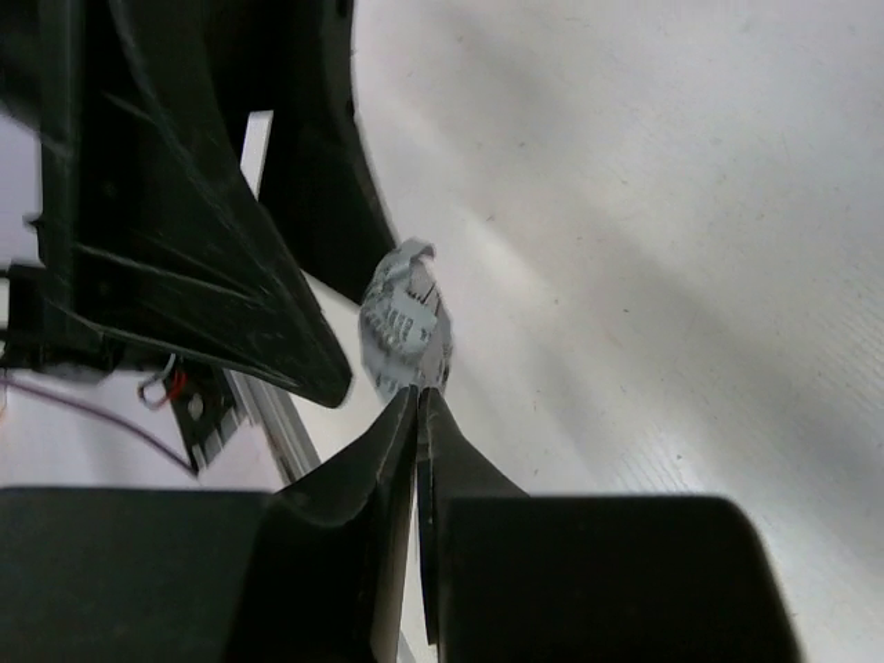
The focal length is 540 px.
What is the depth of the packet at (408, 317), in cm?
18.4
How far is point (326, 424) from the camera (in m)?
0.383
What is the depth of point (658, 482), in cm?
24.4
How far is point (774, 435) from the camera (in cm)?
21.9
